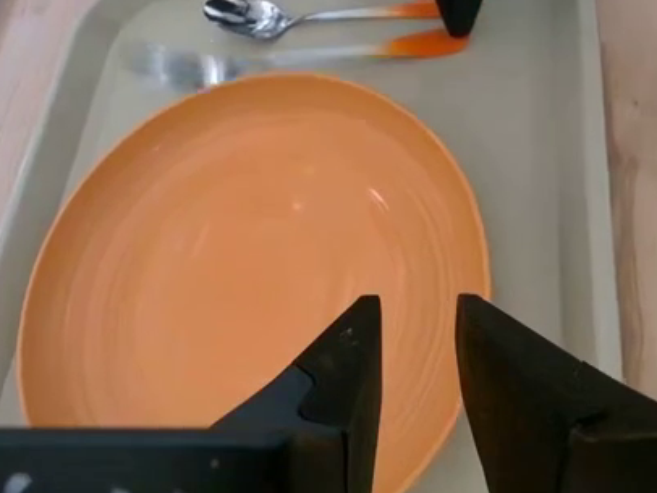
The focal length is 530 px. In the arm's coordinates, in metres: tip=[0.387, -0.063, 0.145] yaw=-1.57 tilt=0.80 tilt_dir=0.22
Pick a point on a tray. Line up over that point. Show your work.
Tray: pixel (507, 99)
Spot straight below the gripper: (464, 408)
Error right in the picture ≈ 0.037 m
Error up in the picture ≈ 0.167 m
Picture right, in the arm's axes = (cos(yaw), sin(yaw)) = (cos(-1.57), sin(-1.57)) = (0.001, -1.000)
Picture up, in the arm's axes = (-sin(yaw), cos(yaw)) = (1.000, 0.001)
Move = error right × picture right + error up × picture up = 0.037 × (0.001, -1.000) + 0.167 × (1.000, 0.001) = (0.167, -0.037) m
New position = tip + move = (0.387, -0.063) + (0.167, -0.037) = (0.554, -0.100) m
Length of the move = √(0.167² + (-0.037)²) = 0.171 m
Lined up before the move (within 0.02 m)? 0.171 ≥ 0.02, so no
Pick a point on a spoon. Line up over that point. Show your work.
Spoon: pixel (248, 16)
Spot straight below the gripper: (464, 408)
Error right in the picture ≈ -0.125 m
Error up in the picture ≈ 0.253 m
Picture right, in the arm's axes = (cos(yaw), sin(yaw)) = (cos(-1.57), sin(-1.57)) = (0.001, -1.000)
Picture up, in the arm's axes = (-sin(yaw), cos(yaw)) = (1.000, 0.001)
Move = error right × picture right + error up × picture up = -0.125 × (0.001, -1.000) + 0.253 × (1.000, 0.001) = (0.253, 0.125) m
New position = tip + move = (0.387, -0.063) + (0.253, 0.125) = (0.640, 0.062) m
Length of the move = √(0.253² + 0.125²) = 0.282 m
Lined up before the move (within 0.02 m)? 0.282 ≥ 0.02, so no
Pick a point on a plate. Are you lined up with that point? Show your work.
Plate: pixel (277, 204)
Spot straight below the gripper: (464, 408)
Error right in the picture ≈ -0.099 m
Error up in the picture ≈ 0.115 m
Picture right, in the arm's axes = (cos(yaw), sin(yaw)) = (cos(-1.57), sin(-1.57)) = (0.001, -1.000)
Picture up, in the arm's axes = (-sin(yaw), cos(yaw)) = (1.000, 0.001)
Move = error right × picture right + error up × picture up = -0.099 × (0.001, -1.000) + 0.115 × (1.000, 0.001) = (0.115, 0.099) m
New position = tip + move = (0.387, -0.063) + (0.115, 0.099) = (0.502, 0.036) m
Length of the move = √(0.115² + 0.099²) = 0.152 m
Lined up (within 0.02 m)? 0.152 ≥ 0.02, so no
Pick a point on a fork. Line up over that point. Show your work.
Fork: pixel (188, 70)
Spot straight below the gripper: (464, 408)
Error right in the picture ≈ -0.177 m
Error up in the picture ≈ 0.232 m
Picture right, in the arm's axes = (cos(yaw), sin(yaw)) = (cos(-1.57), sin(-1.57)) = (0.001, -1.000)
Picture up, in the arm's axes = (-sin(yaw), cos(yaw)) = (1.000, 0.001)
Move = error right × picture right + error up × picture up = -0.177 × (0.001, -1.000) + 0.232 × (1.000, 0.001) = (0.232, 0.177) m
New position = tip + move = (0.387, -0.063) + (0.232, 0.177) = (0.619, 0.114) m
Length of the move = √(0.232² + 0.177²) = 0.292 m
Lined up before the move (within 0.02 m)? 0.292 ≥ 0.02, so no
